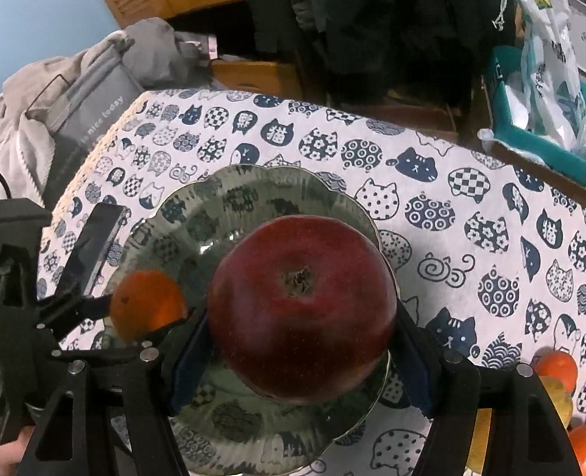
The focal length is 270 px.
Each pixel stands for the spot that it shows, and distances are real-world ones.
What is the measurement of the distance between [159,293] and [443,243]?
0.704ft

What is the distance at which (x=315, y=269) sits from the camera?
7.7 cm

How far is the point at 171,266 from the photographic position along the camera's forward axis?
0.259 metres

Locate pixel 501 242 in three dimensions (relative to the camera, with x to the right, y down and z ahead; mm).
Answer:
(161, 4, 164)

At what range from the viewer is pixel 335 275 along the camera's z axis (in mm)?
76

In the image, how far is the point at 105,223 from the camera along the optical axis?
30.2 cm

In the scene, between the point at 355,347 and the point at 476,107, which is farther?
the point at 476,107

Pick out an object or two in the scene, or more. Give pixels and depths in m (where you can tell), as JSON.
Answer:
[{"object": "big dark red apple", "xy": [303, 314], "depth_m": 0.072}, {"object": "teal box", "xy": [576, 158]}]

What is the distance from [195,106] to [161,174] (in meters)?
0.114

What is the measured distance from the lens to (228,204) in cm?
27.0

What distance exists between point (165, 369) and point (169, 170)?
1.013 ft

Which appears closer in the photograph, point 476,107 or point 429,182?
point 429,182

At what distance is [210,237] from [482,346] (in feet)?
0.843

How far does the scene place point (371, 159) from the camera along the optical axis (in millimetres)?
239

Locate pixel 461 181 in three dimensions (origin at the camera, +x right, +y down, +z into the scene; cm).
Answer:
(14.8, -5.0, 20.3)

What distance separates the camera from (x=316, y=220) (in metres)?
0.092

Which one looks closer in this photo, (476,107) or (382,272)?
(382,272)

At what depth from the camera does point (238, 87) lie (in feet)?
2.475
